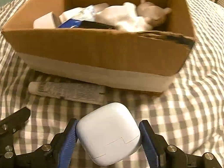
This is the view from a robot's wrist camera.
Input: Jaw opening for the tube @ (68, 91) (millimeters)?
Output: 25 millimetres
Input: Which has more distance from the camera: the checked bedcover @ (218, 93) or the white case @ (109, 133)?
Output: The checked bedcover
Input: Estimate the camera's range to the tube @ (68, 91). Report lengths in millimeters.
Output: 182 millimetres
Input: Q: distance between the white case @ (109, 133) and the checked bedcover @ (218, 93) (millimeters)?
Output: 191 millimetres
